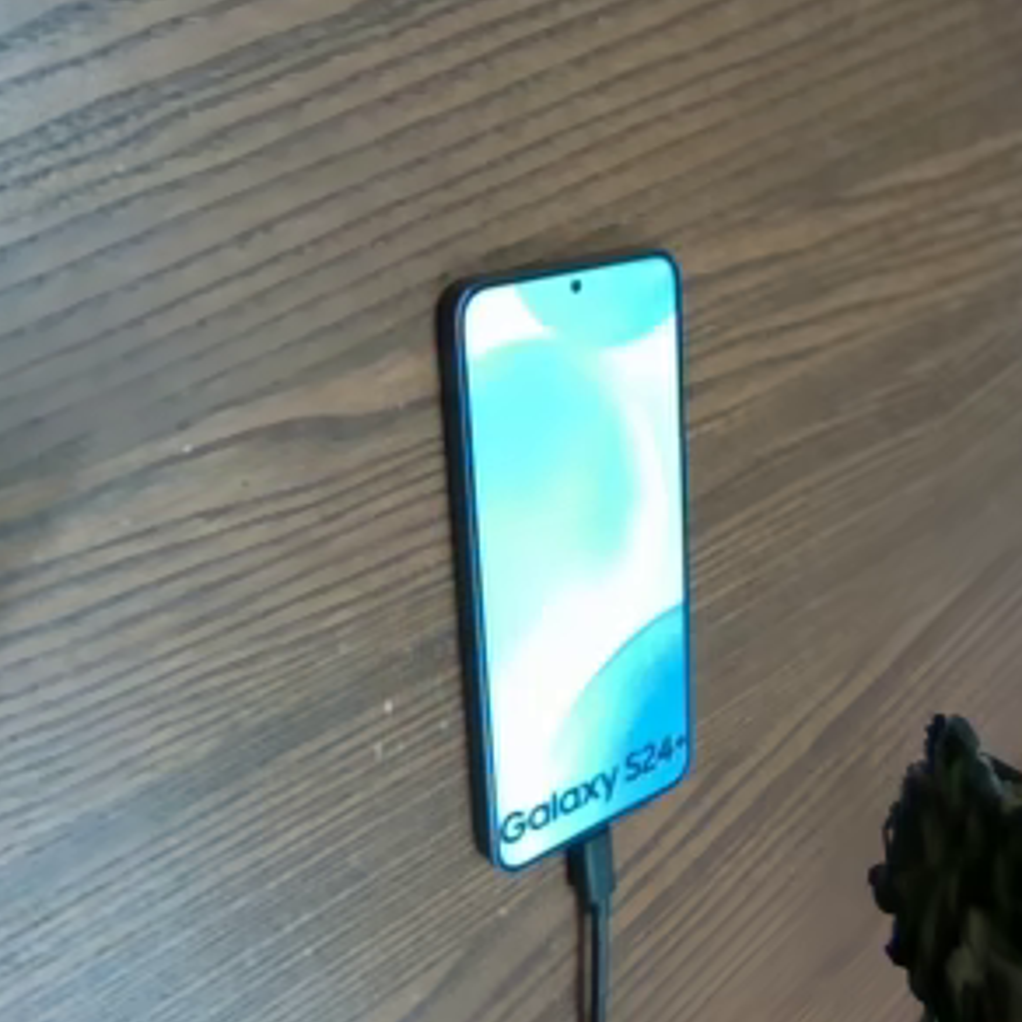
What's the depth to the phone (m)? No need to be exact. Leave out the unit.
0.30
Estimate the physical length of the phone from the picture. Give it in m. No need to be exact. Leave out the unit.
0.16
